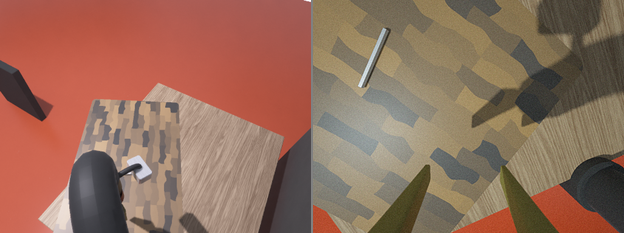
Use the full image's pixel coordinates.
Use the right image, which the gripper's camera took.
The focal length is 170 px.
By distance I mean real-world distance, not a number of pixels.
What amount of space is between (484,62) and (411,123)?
13.4 cm

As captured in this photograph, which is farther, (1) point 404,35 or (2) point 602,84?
(2) point 602,84

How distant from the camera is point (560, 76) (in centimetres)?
24.9

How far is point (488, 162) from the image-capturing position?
0.868ft

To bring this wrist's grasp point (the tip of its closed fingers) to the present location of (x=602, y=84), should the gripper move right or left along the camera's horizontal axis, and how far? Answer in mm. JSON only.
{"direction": "right", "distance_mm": 208}

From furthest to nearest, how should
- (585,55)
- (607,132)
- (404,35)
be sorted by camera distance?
(607,132)
(585,55)
(404,35)

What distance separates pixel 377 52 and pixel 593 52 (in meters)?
0.303

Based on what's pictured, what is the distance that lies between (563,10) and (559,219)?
5.294 ft

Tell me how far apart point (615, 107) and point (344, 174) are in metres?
0.428

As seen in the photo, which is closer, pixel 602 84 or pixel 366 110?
pixel 366 110

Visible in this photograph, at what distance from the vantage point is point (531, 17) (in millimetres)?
230

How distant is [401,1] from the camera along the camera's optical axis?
8.42 inches

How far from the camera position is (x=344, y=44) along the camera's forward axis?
0.217 m

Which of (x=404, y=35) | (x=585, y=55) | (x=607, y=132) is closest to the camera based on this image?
(x=404, y=35)

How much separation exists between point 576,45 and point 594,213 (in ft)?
5.548

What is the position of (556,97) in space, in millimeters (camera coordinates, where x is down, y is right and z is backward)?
(-29, 133, -254)

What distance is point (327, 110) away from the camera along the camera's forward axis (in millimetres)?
230

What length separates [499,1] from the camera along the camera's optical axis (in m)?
0.223

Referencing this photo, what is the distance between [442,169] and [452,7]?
23.0 cm

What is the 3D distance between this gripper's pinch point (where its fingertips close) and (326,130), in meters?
0.212

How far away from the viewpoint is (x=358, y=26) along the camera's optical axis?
0.705 feet

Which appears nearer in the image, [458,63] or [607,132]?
[458,63]

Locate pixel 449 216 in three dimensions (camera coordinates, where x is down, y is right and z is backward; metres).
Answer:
(0.165, -0.032, -0.276)

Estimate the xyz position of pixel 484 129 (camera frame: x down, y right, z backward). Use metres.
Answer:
(0.020, 0.025, -0.254)

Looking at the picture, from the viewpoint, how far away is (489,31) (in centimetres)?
22.9

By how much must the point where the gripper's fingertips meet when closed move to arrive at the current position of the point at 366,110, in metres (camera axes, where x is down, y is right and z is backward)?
(-0.063, -0.139, -0.075)
